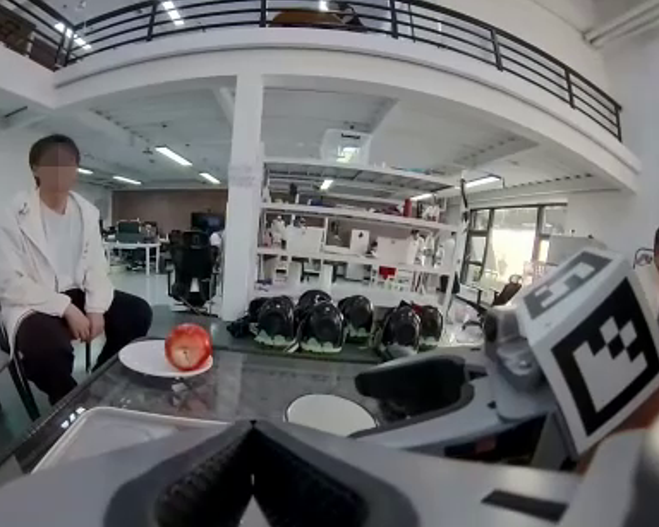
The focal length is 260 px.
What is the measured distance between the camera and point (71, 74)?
64.52 inches

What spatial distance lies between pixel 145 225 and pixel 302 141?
13.381ft

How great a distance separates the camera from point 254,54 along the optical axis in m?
2.022

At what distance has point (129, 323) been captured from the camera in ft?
2.854

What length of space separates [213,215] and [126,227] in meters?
2.099

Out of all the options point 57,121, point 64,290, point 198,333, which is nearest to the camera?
point 198,333

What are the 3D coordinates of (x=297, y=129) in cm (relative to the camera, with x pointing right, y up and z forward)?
(-40.2, 209.2, 385.9)

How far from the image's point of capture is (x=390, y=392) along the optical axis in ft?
0.715

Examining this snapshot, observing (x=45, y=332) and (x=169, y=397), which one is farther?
(x=45, y=332)

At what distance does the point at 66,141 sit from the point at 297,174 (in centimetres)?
228.2

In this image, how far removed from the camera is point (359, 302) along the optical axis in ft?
7.710

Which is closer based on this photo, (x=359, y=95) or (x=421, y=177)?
(x=421, y=177)

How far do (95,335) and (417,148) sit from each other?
4.848 meters

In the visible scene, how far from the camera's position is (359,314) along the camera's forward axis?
2315mm

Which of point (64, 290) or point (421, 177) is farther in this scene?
point (421, 177)

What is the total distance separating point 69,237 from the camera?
69.5 cm

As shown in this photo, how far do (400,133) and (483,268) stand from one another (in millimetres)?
4084

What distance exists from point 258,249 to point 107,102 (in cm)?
251.4

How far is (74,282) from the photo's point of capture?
71.8cm

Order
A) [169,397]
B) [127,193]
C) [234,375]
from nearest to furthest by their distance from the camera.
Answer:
1. [169,397]
2. [234,375]
3. [127,193]

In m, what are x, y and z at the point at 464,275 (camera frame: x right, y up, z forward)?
(3.578, -0.263, 6.922)

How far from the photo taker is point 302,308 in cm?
220.5

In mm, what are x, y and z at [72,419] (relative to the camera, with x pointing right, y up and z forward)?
(-306, -197, 180)
